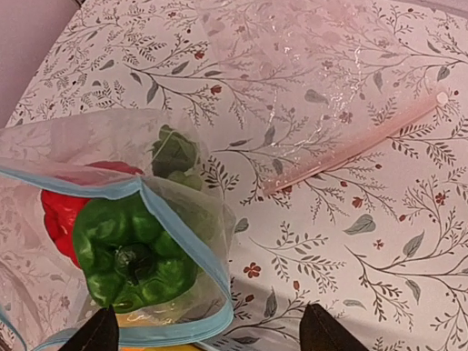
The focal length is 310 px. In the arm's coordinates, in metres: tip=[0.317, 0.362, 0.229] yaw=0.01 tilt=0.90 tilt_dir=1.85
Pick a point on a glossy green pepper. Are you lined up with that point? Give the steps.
Glossy green pepper: at (135, 267)
Where the gripper would land if it went straight down: (280, 299)
Gap right in the picture ≈ -0.054 m
Gap up in the picture ≈ 0.024 m
Picture right, in the arm's axes = (cos(yaw), sin(yaw)) = (cos(0.01), sin(0.01)) = (1.000, 0.010)
Picture up, in the arm's axes = (-sin(yaw), cos(yaw)) = (-0.010, 1.000)
Move = gap right × picture right + gap up × picture up = -0.054 × (1.000, 0.010) + 0.024 × (-0.010, 1.000) = (-0.054, 0.023) m
New position = tip + move = (0.317, 0.362) + (-0.054, 0.023) = (0.263, 0.385) m
Distance to move = √((-0.054)² + 0.023²) = 0.059 m
Lined up (within 0.02 m)? 0.059 ≥ 0.02, so no
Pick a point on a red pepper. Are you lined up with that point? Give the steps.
Red pepper: at (61, 208)
Where the gripper would land if it went straight down: (280, 299)
Gap right in the picture ≈ -0.125 m
Gap up in the picture ≈ 0.065 m
Picture right, in the arm's axes = (cos(yaw), sin(yaw)) = (cos(0.01), sin(0.01)) = (1.000, 0.010)
Picture up, in the arm's axes = (-sin(yaw), cos(yaw)) = (-0.010, 1.000)
Move = gap right × picture right + gap up × picture up = -0.125 × (1.000, 0.010) + 0.065 × (-0.010, 1.000) = (-0.126, 0.064) m
New position = tip + move = (0.317, 0.362) + (-0.126, 0.064) = (0.191, 0.426) m
Distance to move = √((-0.126)² + 0.064²) = 0.141 m
Lined up (within 0.02 m)? 0.141 ≥ 0.02, so no
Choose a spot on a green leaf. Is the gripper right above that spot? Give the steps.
Green leaf: at (410, 247)
Where the gripper would land if it went straight down: (280, 299)
Gap right in the picture ≈ 0.139 m
Gap up in the picture ≈ 0.033 m
Picture right, in the arm's axes = (cos(yaw), sin(yaw)) = (cos(0.01), sin(0.01)) = (1.000, 0.010)
Picture up, in the arm's axes = (-sin(yaw), cos(yaw)) = (-0.010, 1.000)
Move = gap right × picture right + gap up × picture up = 0.139 × (1.000, 0.010) + 0.033 × (-0.010, 1.000) = (0.139, 0.034) m
New position = tip + move = (0.317, 0.362) + (0.139, 0.034) = (0.456, 0.396) m
Distance to move = √(0.139² + 0.034²) = 0.143 m
Lined up (within 0.02 m)? 0.143 ≥ 0.02, so no
